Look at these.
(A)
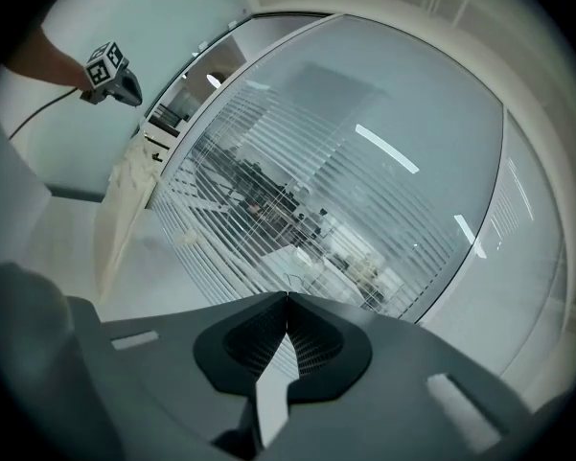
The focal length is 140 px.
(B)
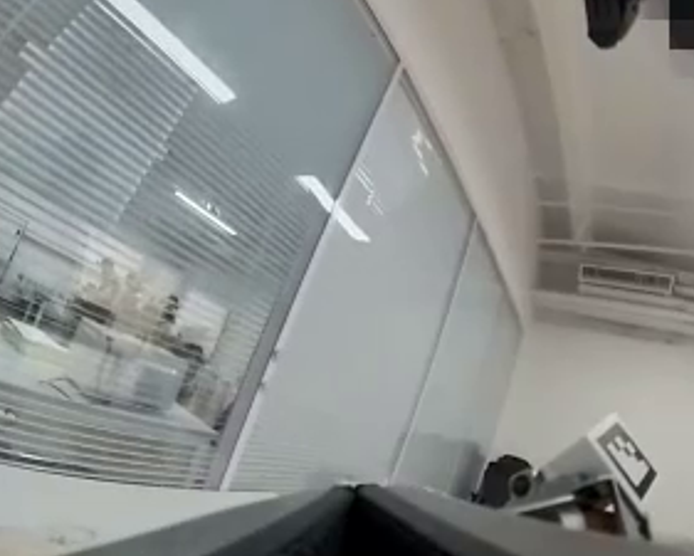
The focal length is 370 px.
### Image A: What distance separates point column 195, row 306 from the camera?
Its depth is about 38 cm.

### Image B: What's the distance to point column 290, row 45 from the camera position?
95 cm.

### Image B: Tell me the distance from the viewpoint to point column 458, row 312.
Point column 458, row 312 sits about 204 cm away.

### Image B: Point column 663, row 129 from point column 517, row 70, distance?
Somewhere around 102 cm.

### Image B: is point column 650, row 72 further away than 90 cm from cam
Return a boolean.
True

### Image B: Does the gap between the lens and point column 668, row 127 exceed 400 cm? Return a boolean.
False

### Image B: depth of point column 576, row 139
About 230 cm.

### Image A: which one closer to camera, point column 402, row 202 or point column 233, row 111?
I'd say point column 402, row 202.

